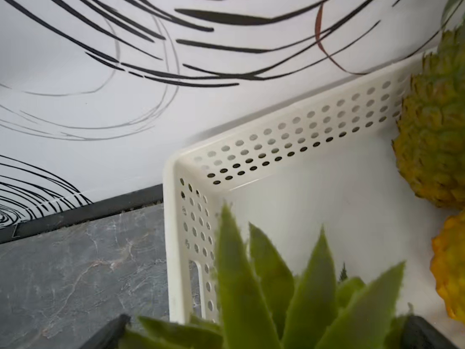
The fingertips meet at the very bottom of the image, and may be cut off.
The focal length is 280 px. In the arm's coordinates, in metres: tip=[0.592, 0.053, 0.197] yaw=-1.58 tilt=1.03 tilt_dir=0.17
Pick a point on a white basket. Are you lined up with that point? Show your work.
White basket: pixel (302, 169)
Going straight down, the gripper lands at: (326, 343)
Error right in the image: about -0.009 m
Error up in the image: about 0.156 m
Image right, in the arm's axes = (cos(yaw), sin(yaw)) = (cos(-1.58), sin(-1.58)) = (-0.009, -1.000)
Image up, in the arm's axes = (-sin(yaw), cos(yaw)) = (1.000, -0.009)
Move = error right * image right + error up * image up = -0.009 * (-0.009, -1.000) + 0.156 * (1.000, -0.009) = (0.156, 0.008) m
New position = tip + move = (0.592, 0.053) + (0.156, 0.008) = (0.748, 0.061) m
Length of the move = sqrt(0.156^2 + 0.008^2) = 0.156 m
Lined up (within 0.02 m)? 0.156 >= 0.02, so no
